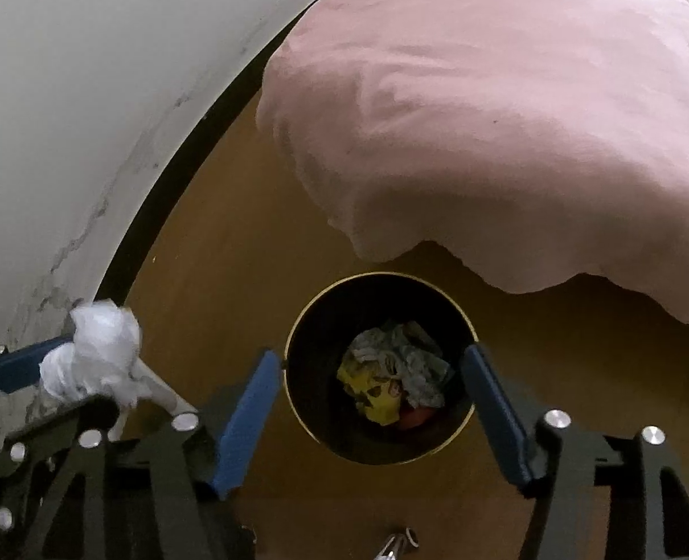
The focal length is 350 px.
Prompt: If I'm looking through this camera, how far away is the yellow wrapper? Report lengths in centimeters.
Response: 53.2

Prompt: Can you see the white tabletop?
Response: No.

